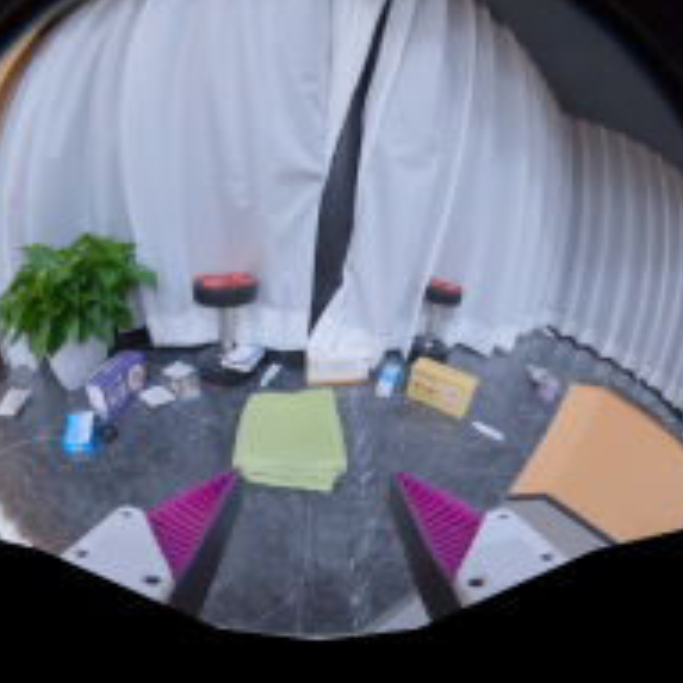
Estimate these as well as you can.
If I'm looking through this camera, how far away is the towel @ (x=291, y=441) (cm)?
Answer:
54.5 centimetres
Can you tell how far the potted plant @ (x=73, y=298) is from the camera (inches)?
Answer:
17.9 inches
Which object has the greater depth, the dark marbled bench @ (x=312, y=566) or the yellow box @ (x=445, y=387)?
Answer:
the yellow box
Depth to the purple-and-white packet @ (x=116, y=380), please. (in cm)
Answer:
56.4 centimetres
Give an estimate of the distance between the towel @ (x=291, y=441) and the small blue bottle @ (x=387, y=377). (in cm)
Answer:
36.9 centimetres
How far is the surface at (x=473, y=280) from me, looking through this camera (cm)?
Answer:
104.9 centimetres
